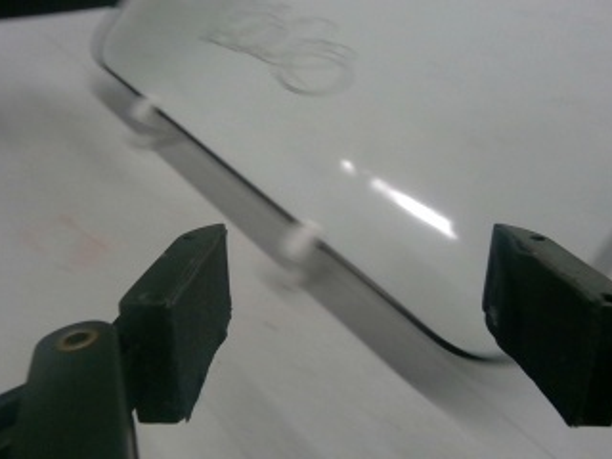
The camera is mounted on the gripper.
Next: the surface at <249, 217> or the surface at <446, 308>, which is closer to the camera?

the surface at <446, 308>

Is it the surface at <192, 201> or the surface at <387, 339> that's farther from the camera?

the surface at <192, 201>

What's the camera's distance to the surface at <339, 393>?

about 0.186 m

